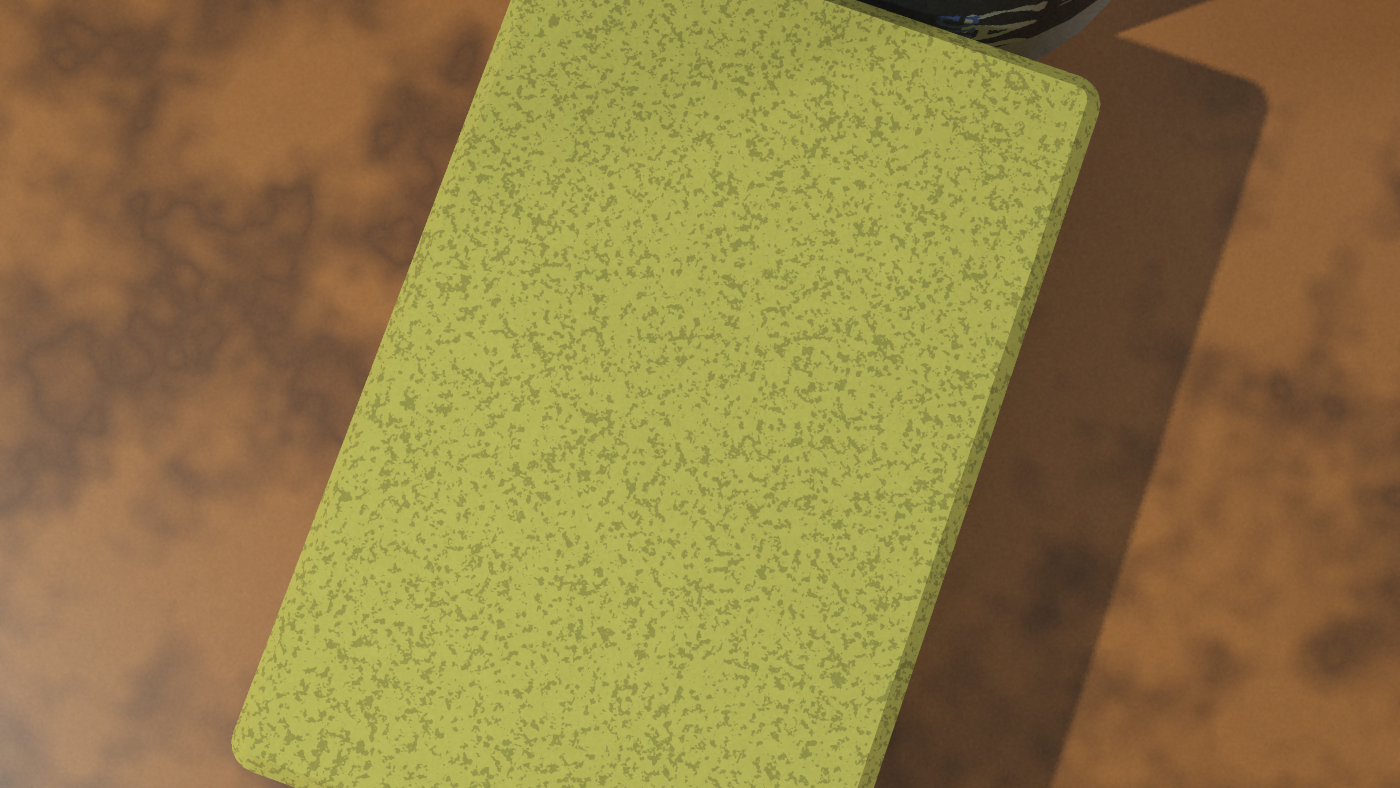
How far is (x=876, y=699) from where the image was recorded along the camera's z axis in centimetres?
22.3

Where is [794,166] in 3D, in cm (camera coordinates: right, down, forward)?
(1.1, -2.7, 23.1)

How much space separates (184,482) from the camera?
0.870 feet

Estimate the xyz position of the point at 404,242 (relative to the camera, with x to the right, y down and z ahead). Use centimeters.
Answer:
(-4.2, -2.1, 27.0)

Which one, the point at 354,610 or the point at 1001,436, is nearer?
the point at 354,610

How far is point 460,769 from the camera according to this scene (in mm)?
222

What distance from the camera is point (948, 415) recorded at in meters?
0.227

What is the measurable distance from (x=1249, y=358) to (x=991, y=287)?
0.189ft

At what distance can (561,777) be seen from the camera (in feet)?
0.727

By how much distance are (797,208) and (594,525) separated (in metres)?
0.045

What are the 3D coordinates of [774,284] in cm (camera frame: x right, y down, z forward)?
(0.9, -1.3, 22.9)

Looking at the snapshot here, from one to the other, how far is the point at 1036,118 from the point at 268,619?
0.123 m

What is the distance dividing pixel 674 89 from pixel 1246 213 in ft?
0.294

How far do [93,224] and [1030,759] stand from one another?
0.492ft

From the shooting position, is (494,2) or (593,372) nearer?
(593,372)

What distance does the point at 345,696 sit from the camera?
0.223 m

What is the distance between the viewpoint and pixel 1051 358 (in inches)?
10.55

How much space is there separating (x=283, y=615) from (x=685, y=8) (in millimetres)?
87

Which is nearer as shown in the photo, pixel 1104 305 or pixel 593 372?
pixel 593 372

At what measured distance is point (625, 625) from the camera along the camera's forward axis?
22.4 centimetres

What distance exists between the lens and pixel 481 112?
0.762ft
